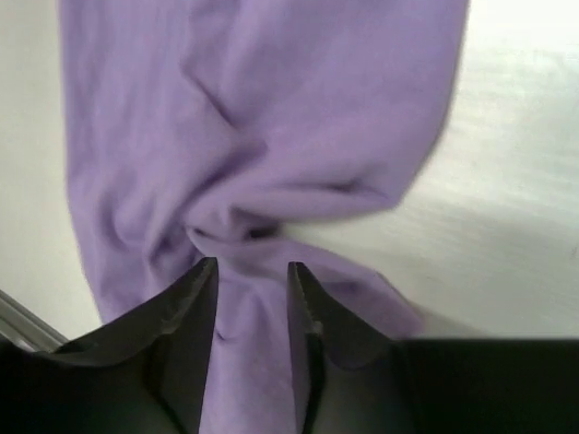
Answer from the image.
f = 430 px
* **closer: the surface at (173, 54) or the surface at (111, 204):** The surface at (173, 54).
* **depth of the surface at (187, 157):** 19.3 cm.
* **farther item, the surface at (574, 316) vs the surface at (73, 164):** The surface at (73, 164).
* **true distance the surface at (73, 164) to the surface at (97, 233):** 5.4 cm.
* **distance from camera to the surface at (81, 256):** 27.8 cm.
